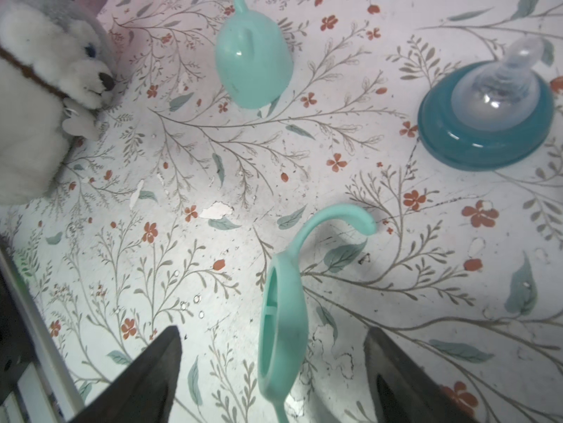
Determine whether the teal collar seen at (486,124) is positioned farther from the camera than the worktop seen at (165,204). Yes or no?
no

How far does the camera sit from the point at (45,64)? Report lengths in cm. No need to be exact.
23

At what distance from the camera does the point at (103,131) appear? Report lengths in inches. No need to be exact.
11

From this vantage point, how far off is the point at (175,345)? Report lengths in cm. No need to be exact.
9

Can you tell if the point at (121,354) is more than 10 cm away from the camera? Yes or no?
yes

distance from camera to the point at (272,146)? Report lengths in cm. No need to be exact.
20

